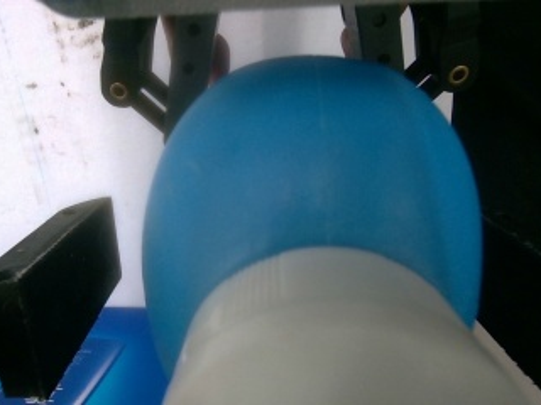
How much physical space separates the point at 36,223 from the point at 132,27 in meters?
0.27

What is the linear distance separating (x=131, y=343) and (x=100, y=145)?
0.15 meters

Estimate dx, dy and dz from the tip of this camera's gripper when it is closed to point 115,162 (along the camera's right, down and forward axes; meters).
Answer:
(-0.116, -0.037, 0.151)

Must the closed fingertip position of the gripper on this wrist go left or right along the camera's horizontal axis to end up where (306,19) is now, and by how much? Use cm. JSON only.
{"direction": "right", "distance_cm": 2.2}

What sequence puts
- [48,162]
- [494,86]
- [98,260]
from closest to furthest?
1. [98,260]
2. [48,162]
3. [494,86]

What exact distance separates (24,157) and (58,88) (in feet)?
0.20

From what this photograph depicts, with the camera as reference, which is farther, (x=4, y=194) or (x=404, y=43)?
(x=4, y=194)

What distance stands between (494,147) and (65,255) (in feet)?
1.19

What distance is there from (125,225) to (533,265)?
0.26 metres

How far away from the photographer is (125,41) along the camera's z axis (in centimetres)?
7.7

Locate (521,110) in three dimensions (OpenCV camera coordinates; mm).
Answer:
(213, -79, 328)

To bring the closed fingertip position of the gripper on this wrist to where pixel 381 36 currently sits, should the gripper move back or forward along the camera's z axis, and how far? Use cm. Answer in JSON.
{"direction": "back", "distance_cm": 3.2}

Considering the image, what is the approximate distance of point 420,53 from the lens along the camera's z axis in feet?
0.29

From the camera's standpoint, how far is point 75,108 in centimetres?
25.3

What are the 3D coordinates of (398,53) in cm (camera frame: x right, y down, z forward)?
(2.9, -3.4, 8.6)

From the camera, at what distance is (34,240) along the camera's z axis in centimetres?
8.9

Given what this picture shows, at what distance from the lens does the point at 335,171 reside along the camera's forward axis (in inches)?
2.58

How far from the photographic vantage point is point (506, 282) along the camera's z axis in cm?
9.5

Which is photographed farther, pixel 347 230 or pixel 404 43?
pixel 404 43

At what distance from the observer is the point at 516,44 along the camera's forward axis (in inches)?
12.26

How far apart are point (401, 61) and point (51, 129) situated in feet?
0.84

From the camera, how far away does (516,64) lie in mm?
316

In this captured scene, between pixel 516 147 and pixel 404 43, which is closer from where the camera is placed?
pixel 404 43

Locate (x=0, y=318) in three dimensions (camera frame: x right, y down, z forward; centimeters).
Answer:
(-5.9, 2.5, 7.5)

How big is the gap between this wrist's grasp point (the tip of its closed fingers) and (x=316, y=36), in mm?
170

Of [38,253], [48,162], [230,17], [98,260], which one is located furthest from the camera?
[48,162]

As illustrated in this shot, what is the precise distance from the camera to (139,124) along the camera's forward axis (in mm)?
256
